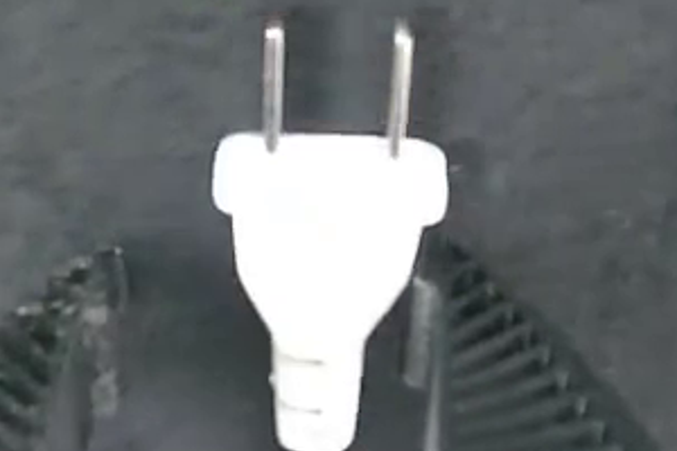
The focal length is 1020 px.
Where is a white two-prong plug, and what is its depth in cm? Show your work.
Position in the image: (330, 210)
Endpoints: (236, 257), (446, 201)
Apparent size = sqrt((446 - 236)^2 + (257 - 201)^2) = 217 px
True size: about 2.4 cm
Distance = focal length * true size / apparent size = 1020 * 2.4 / 217 = 11.3 cm
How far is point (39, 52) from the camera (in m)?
0.109
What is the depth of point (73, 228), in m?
0.118
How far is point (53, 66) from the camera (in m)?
0.109
